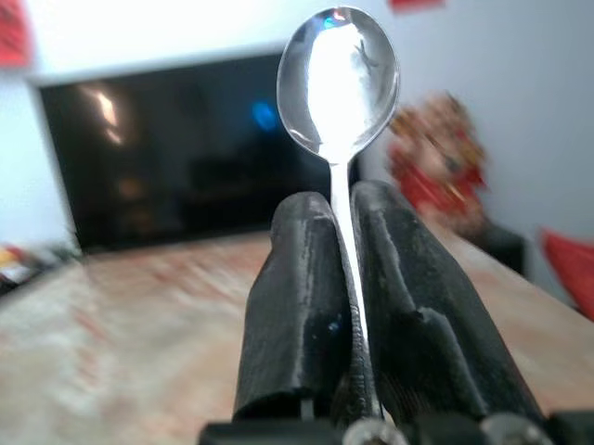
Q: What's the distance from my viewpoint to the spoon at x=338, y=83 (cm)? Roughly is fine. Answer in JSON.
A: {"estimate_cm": 12}
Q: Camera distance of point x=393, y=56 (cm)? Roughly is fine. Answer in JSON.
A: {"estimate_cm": 12}
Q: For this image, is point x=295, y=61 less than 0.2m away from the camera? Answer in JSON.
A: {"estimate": true}
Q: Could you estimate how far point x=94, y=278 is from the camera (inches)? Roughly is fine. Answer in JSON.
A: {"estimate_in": 35}
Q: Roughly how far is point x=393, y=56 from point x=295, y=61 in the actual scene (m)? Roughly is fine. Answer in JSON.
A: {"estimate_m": 0.03}
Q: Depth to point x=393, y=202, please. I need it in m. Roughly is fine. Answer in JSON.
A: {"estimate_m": 0.08}
